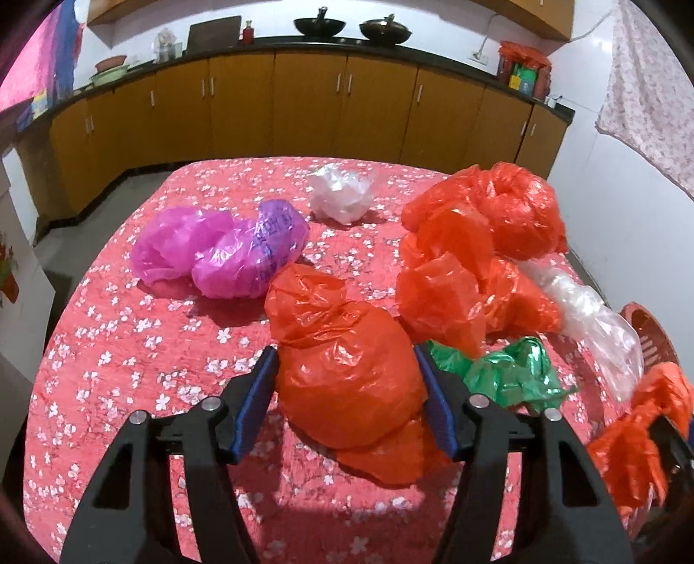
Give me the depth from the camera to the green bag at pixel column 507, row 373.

Its depth is about 102 mm.

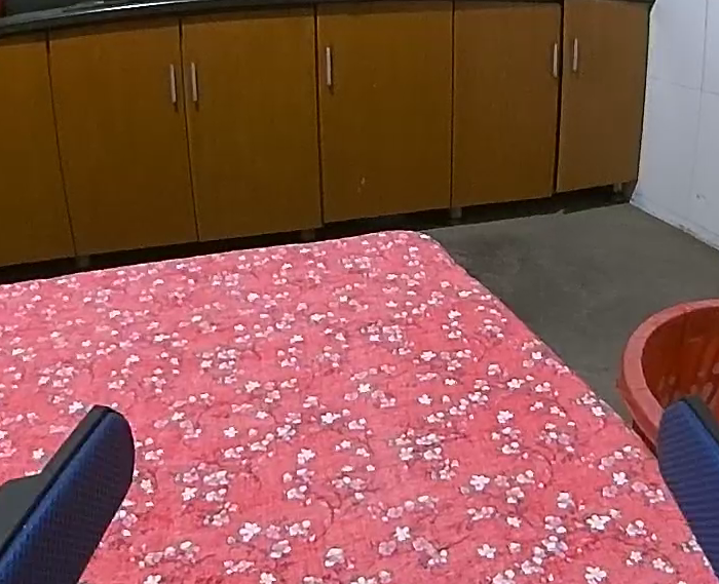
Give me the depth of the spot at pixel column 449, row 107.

Its depth is about 1829 mm.

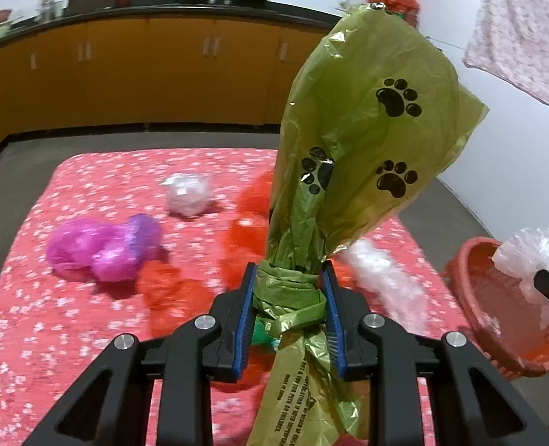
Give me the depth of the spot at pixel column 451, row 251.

Its depth is about 1103 mm.

